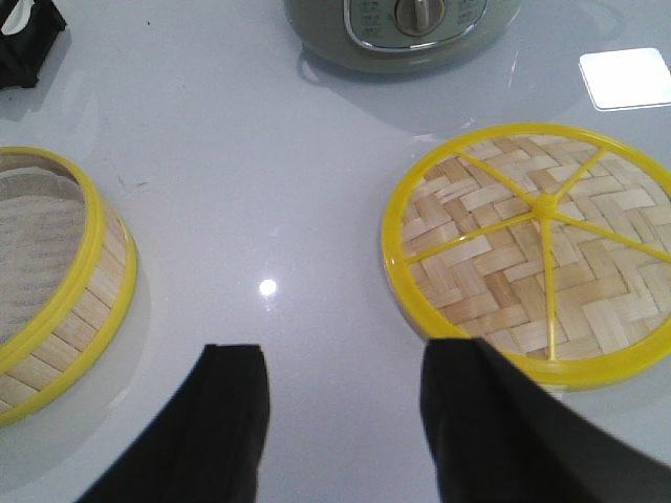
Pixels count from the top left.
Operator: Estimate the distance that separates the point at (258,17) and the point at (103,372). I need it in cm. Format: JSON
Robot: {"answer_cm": 43.3}
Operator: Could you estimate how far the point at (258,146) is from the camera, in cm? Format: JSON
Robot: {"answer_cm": 48.9}
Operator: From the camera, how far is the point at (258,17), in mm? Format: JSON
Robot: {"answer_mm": 609}
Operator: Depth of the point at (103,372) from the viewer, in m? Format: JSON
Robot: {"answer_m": 0.378}
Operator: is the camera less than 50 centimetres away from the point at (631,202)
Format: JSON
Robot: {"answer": true}
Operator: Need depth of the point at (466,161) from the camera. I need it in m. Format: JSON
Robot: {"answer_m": 0.409}
